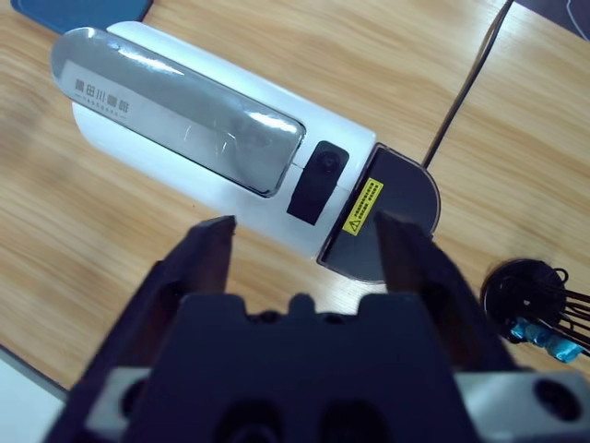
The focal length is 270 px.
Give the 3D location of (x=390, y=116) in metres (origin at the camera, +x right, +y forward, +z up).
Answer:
(0.119, 0.371, 0.158)

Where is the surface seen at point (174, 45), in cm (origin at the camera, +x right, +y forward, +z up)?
(-8.4, 17.9, 12.4)

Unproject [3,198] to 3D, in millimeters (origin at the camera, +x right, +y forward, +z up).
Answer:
(-471, 414, 55)

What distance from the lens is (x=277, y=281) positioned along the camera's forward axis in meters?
0.39

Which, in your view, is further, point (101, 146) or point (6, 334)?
point (6, 334)

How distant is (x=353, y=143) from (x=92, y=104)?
16.5 cm

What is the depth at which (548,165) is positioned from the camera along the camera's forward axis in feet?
1.18

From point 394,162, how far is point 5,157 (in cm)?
57.7

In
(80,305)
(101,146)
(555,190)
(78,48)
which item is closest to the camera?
(78,48)

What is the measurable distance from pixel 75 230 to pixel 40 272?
92 millimetres

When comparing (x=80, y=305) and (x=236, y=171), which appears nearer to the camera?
(x=236, y=171)

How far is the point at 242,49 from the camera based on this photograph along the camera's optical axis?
0.38 metres

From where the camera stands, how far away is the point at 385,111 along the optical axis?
371 mm

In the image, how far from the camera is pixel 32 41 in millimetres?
400

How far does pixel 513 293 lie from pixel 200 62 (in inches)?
16.96

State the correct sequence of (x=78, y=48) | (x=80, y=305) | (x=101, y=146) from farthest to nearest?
(x=80, y=305) > (x=101, y=146) > (x=78, y=48)

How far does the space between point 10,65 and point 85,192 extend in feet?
0.82

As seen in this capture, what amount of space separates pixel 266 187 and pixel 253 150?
0.02 m

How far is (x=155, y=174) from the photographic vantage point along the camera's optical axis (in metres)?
0.19

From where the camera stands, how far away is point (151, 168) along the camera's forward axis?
0.611 ft

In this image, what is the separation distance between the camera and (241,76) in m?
0.18

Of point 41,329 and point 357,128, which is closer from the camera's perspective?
point 357,128

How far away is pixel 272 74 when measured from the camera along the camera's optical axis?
379 mm
